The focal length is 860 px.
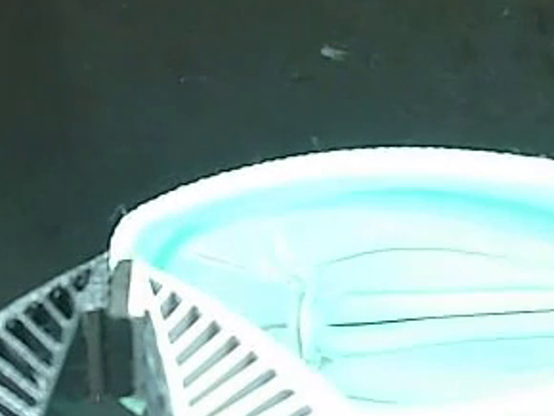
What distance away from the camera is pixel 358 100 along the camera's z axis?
0.305 m

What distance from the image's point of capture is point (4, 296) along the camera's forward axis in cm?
32.3

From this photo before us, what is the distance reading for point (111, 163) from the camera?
0.319 m

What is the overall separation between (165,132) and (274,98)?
42 mm

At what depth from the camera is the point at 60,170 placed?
0.322 metres

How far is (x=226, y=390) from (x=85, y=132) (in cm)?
22.6

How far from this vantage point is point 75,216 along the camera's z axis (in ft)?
1.051

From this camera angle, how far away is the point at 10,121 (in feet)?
1.065

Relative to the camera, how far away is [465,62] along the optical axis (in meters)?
0.300

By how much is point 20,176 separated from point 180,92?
71 mm

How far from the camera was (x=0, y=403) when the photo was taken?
10.5 centimetres

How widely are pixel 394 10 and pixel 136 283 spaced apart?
192 millimetres

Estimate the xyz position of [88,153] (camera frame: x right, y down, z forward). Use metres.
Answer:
(-0.071, -0.020, 0.320)

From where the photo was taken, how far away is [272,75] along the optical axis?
12.18 inches

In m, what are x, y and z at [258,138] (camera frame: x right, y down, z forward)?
(-0.006, -0.025, 0.310)

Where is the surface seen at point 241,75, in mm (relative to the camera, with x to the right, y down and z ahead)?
(-13, -48, 311)
